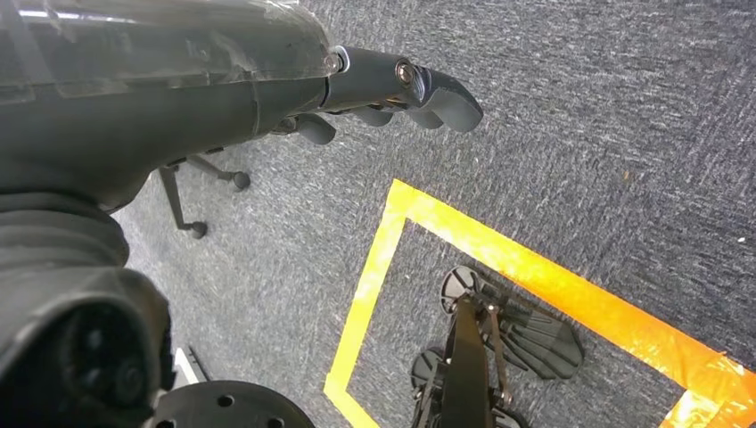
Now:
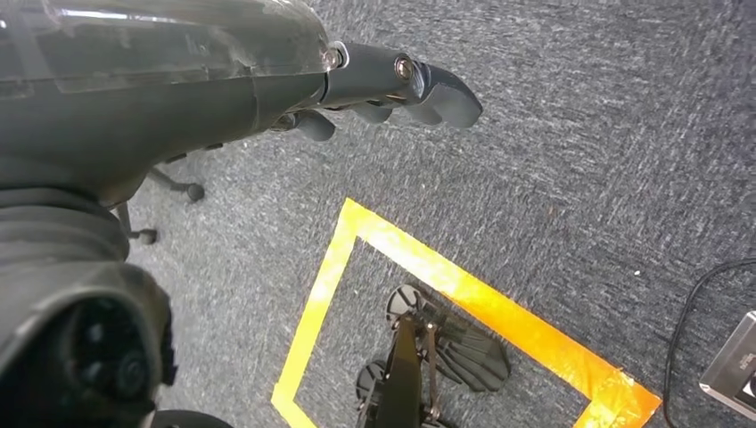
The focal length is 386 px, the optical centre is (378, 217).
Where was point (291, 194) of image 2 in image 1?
[337, 180]
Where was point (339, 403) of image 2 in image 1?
[393, 393]
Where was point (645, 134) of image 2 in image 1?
[747, 75]
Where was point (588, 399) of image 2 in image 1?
[683, 388]
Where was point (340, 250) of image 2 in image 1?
[389, 233]
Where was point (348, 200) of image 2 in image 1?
[395, 181]
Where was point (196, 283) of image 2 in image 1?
[246, 275]
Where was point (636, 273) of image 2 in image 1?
[741, 240]
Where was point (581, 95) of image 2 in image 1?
[661, 40]
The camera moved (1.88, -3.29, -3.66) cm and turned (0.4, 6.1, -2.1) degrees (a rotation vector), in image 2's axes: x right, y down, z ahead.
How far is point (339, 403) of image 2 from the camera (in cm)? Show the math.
Same point in image 1: (393, 393)
Lens distortion: small
Corrected for the turn = (393, 393) rotated by (-0.4, -6.1, 2.1) degrees = (345, 396)
Shift in y = 396 - 403 = -7 px, too small to triangulate
Depth by eye ≈ 90.7 cm
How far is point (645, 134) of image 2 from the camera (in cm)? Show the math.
Same point in image 1: (747, 75)
Lens distortion: small
Corrected for the turn = (747, 75) rotated by (-0.4, -6.1, 2.1) degrees = (679, 102)
Shift in x = 679 - 645 = 34 px
Pixels from centre = 679 - 378 = 301 px
Depth = (focal length × move right - pixels from centre × move ahead) / shift = (386 × 1.88 - 301 × (-3.66)) / 34 = (725.68 - (-1101.66)) / 34 = 1827.34 / 34 = 53.7 cm
